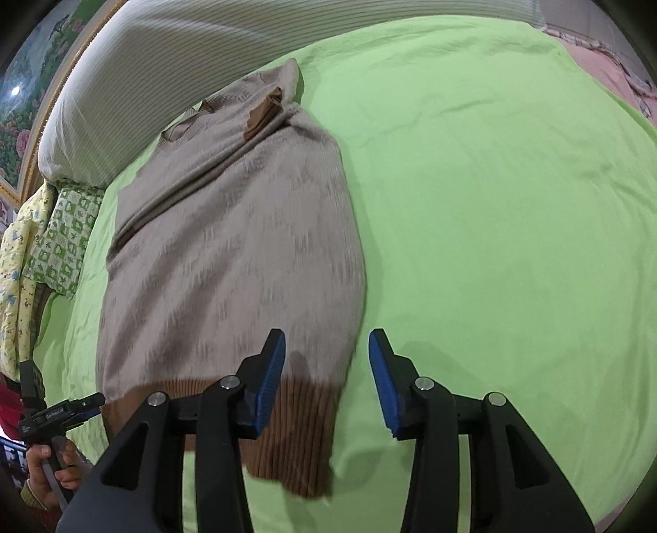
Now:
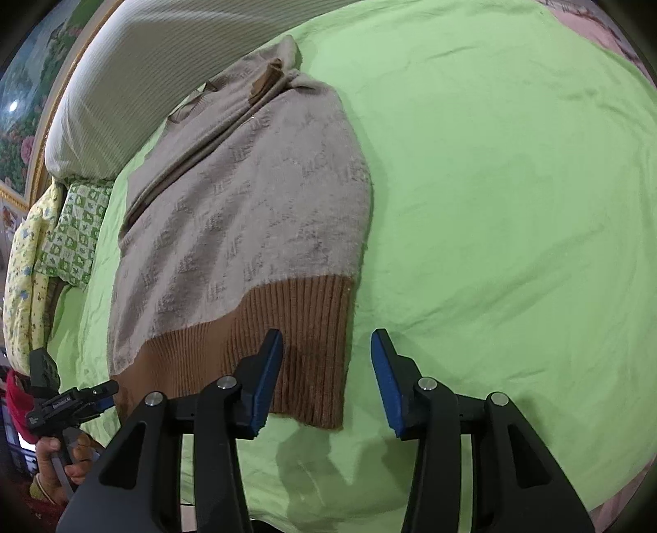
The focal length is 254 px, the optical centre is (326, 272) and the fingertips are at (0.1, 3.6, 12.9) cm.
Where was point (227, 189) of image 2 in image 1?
[217, 237]
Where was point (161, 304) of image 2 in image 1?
[151, 354]
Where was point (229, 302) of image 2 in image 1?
[220, 365]
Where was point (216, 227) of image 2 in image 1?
[205, 283]
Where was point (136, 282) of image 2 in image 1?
[125, 319]
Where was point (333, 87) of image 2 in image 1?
[334, 137]
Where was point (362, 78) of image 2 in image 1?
[366, 128]
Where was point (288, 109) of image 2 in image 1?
[284, 153]
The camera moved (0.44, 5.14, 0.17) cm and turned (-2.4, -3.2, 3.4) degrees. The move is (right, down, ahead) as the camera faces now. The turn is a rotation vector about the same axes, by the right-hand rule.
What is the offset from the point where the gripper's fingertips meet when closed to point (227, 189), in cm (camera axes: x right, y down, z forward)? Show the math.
Match in image 1: (217, 237)
Lens distortion: too large to triangulate
Depth by eye ≈ 24.2 cm
Right of the camera ≈ -10.5 cm
Down from the camera ≈ -8.8 cm
From the fingertips = (right, down, depth) - fingertips = (-10.5, -8.8, 24.2) - (0.1, 3.6, 12.9) = (-10.6, -12.4, 11.3) cm
If I closed now, would that point be between the fingertips? no
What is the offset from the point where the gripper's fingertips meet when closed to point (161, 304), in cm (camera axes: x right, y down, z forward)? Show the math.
Match in image 1: (151, 354)
Lens distortion: too large to triangulate
Depth by eye ≈ 20.8 cm
Right of the camera ≈ -16.1 cm
Down from the camera ≈ 3.0 cm
From the fingertips = (right, down, depth) - fingertips = (-16.1, 3.0, 20.8) - (0.1, 3.6, 12.9) = (-16.2, -0.6, 7.9) cm
If I closed now, would that point be between the fingertips? no
